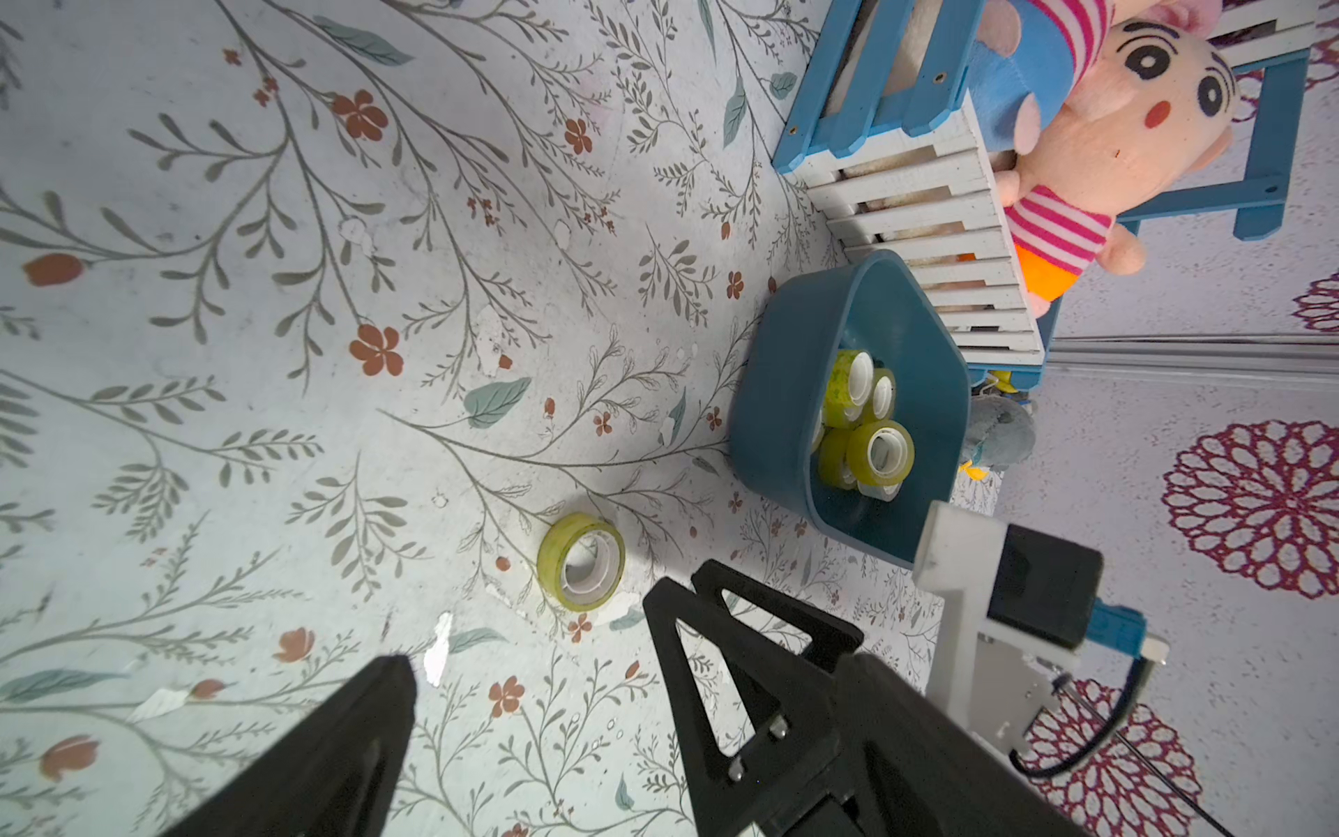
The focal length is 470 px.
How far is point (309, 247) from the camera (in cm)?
15.9
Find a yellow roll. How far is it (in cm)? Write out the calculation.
Location: (834, 475)
Opposite edges: (832, 430), (837, 487)
Size in the image = sqrt((837 - 832)^2 + (487 - 430)^2) = 57 px
Physical size ≈ 4.5 cm
Depth = focal length * physical size / size in the image = 470 * 4.5 / 57 = 37.1 cm
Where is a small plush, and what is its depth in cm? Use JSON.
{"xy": [1141, 126], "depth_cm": 30.4}
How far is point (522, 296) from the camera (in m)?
0.208
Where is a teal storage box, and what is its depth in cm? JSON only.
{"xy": [797, 333], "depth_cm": 27.9}
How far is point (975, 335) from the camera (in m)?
0.410
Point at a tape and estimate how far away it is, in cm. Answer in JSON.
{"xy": [583, 556], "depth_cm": 24.7}
